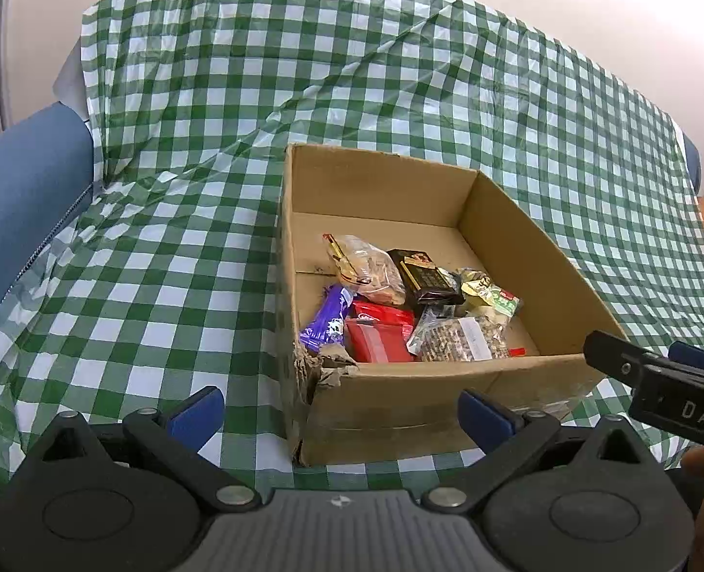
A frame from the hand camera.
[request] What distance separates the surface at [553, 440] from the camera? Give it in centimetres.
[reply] Depth: 7.5 cm.
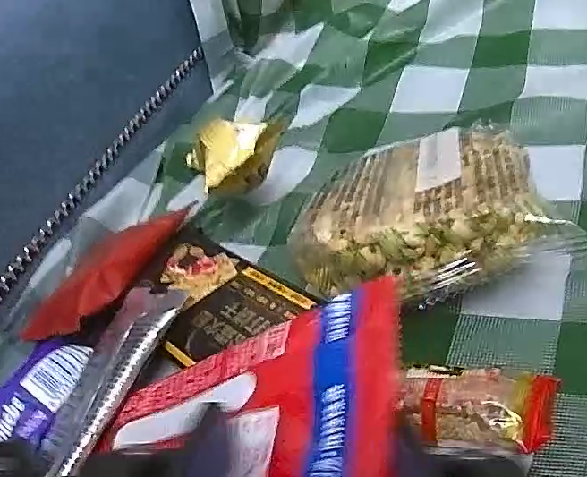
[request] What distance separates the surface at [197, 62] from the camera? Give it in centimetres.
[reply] Depth: 40.2 cm.
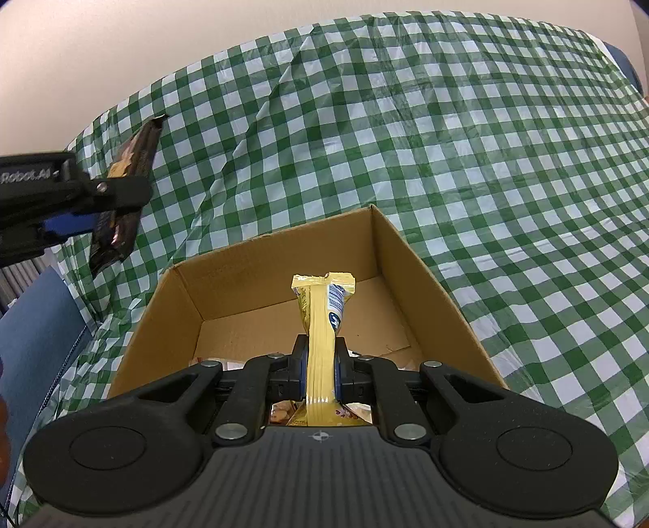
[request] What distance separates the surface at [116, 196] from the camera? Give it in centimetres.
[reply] Depth: 12.6 cm.
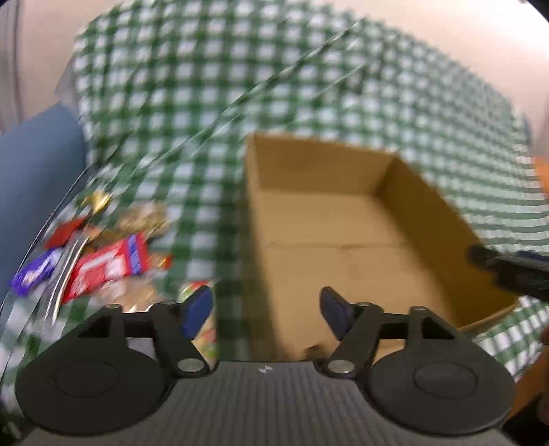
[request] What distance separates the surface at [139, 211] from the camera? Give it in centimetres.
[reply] Depth: 35.7 cm.
